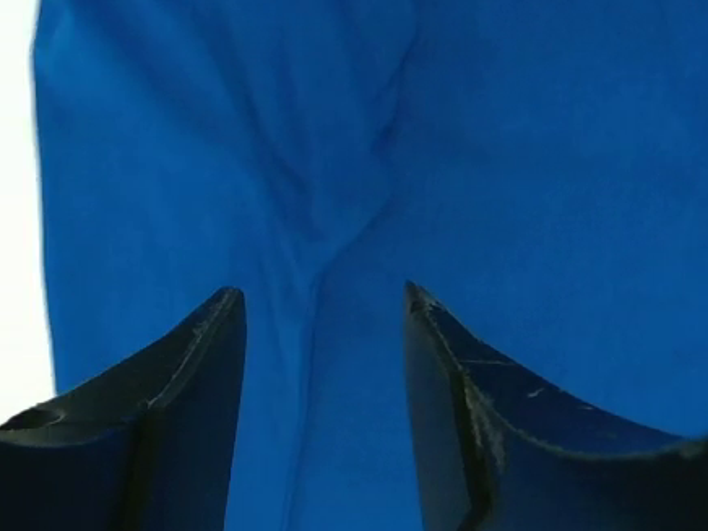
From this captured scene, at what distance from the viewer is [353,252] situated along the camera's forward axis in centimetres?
23.4

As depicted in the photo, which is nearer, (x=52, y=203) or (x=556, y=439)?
(x=556, y=439)

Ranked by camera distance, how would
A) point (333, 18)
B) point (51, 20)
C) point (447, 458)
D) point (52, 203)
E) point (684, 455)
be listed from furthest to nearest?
point (52, 203) > point (51, 20) > point (333, 18) > point (447, 458) > point (684, 455)

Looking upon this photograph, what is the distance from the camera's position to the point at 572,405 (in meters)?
0.084

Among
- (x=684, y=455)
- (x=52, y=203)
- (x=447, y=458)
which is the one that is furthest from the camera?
(x=52, y=203)

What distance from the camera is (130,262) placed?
0.266 meters

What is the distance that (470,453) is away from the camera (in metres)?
0.083

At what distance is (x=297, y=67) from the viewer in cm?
21.8

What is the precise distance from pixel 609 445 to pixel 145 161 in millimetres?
223

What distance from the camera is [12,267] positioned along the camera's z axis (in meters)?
0.294

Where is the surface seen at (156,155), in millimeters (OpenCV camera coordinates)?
(-79, -44, 247)

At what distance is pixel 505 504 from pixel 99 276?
243 mm

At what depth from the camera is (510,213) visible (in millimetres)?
212

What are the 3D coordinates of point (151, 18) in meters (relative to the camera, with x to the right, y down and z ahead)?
(-0.076, -0.093, 0.228)

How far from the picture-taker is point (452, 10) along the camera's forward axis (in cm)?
19.6

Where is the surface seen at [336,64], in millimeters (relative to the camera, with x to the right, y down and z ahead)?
(-6, -69, 214)

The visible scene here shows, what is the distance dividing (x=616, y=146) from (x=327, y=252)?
0.104 metres

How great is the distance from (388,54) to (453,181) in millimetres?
47

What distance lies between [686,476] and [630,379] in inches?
7.45

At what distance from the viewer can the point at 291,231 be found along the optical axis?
23.7cm

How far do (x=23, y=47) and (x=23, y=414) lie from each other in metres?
0.237

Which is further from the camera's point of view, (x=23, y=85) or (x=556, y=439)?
(x=23, y=85)

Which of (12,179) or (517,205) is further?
(12,179)
